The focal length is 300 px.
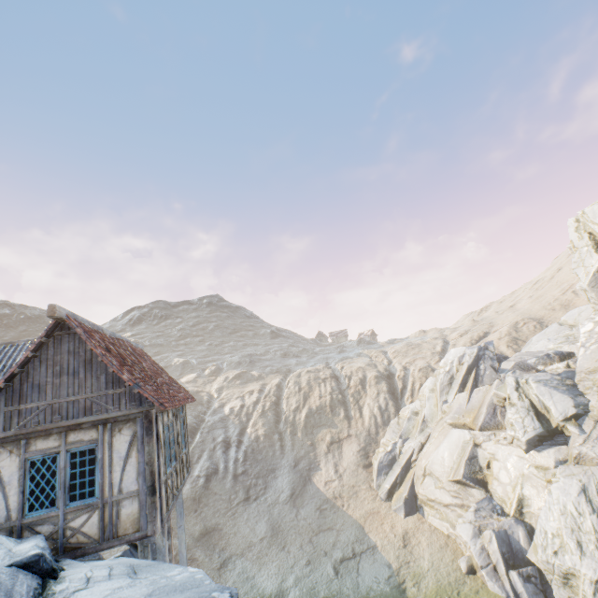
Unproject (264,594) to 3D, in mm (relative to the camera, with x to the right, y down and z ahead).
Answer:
(-2110, 18298, 18500)

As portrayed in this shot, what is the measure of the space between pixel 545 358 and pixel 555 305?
27.8 m

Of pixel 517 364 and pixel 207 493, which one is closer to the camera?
pixel 517 364

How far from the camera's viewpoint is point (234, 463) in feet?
104

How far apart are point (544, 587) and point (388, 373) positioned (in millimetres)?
31340

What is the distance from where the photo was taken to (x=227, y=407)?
43438 mm

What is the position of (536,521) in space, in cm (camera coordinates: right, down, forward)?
(1321, 1238, 1661)

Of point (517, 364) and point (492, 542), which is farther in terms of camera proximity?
point (517, 364)

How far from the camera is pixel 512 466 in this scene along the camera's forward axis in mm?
19406

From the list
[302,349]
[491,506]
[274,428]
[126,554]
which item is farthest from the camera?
[302,349]

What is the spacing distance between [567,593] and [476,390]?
46.9 feet

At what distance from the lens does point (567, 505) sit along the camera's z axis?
15016mm

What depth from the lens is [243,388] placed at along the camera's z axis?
5128 centimetres

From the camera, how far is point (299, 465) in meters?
30.9

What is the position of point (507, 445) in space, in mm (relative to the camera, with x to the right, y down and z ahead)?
(14340, 10041, 20531)

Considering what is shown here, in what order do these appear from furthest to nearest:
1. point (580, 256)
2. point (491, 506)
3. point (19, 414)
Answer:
point (580, 256), point (491, 506), point (19, 414)

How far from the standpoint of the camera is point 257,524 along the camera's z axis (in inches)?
966

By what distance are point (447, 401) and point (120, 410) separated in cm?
2814

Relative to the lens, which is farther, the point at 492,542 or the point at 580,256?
the point at 580,256

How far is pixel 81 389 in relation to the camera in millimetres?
8016

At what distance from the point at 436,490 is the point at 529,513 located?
6216 mm

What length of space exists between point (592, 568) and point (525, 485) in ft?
18.4

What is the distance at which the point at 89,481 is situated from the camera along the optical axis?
7.62m
